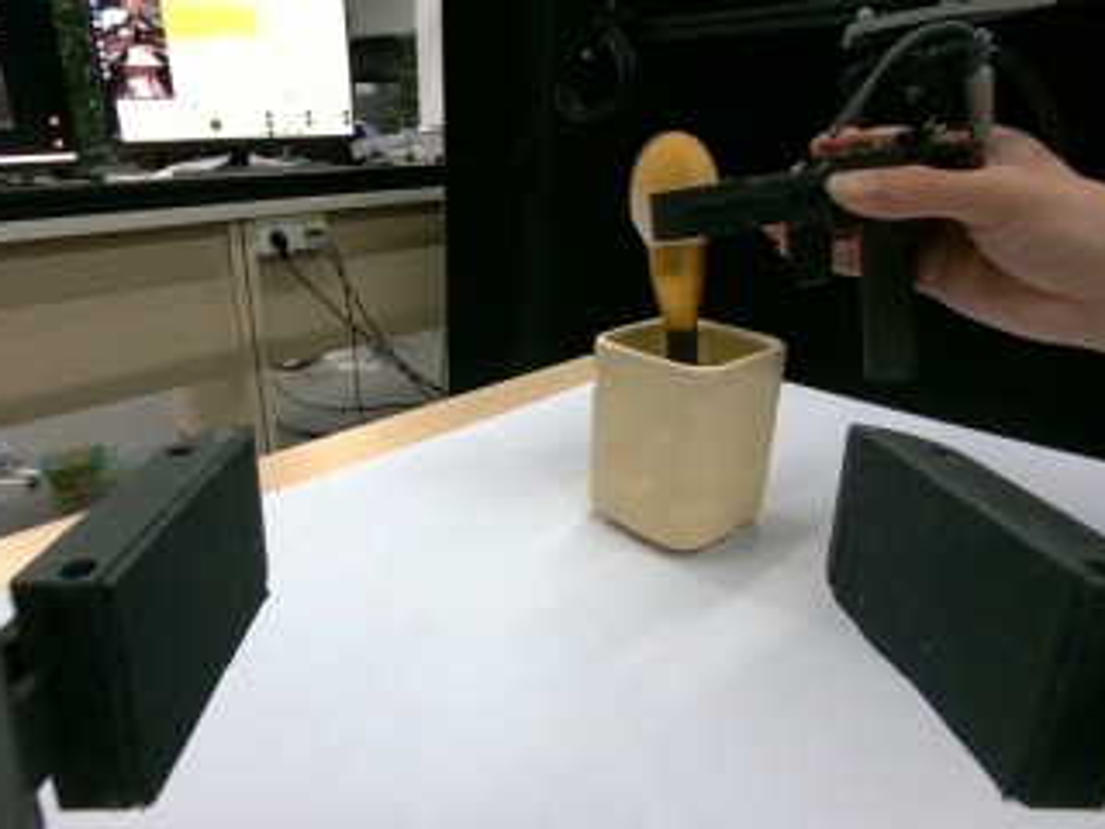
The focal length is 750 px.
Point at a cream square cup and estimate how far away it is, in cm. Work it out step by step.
Location: (681, 416)
Opposite edges: (591, 432), (771, 440)
Apparent size = √((771 − 591)² + (440 − 432)²) = 180 px
Real size ≈ 9.7 cm
Distance from the camera = focal length × real size / apparent size = 750 × 9.7 / 180 = 40.4 cm
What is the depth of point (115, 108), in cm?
169.7
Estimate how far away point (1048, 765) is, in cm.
7.0
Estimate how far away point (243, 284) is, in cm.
163.0
